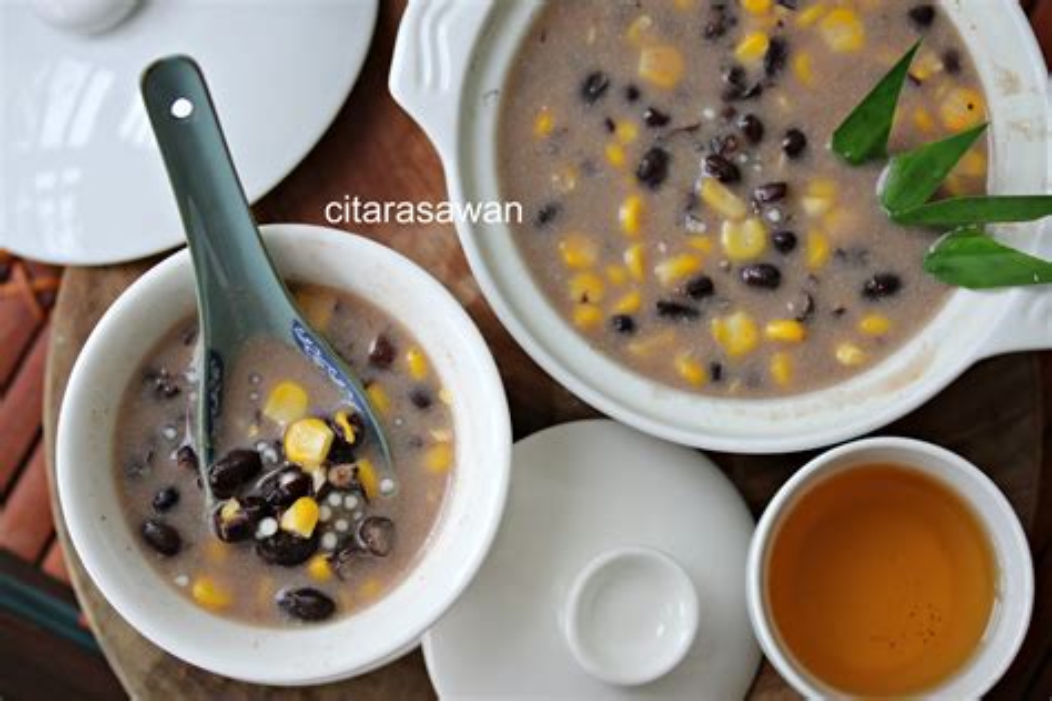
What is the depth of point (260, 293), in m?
0.447
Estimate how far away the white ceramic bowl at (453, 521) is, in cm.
44.4
